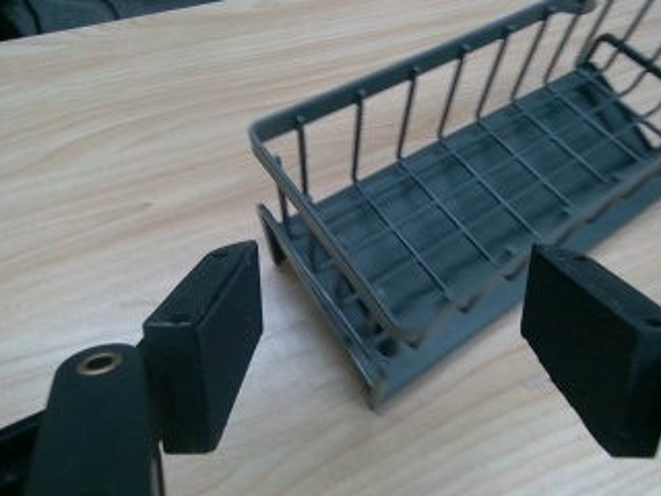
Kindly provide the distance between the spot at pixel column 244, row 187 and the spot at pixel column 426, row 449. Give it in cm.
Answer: 17.4 centimeters
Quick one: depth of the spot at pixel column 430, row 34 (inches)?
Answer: 13.6 inches
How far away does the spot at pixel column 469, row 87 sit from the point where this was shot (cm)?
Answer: 31.8 centimeters
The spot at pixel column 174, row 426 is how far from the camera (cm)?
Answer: 7.5 centimeters
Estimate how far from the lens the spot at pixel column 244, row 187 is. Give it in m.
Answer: 0.271 meters
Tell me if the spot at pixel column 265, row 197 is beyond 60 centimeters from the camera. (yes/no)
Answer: no
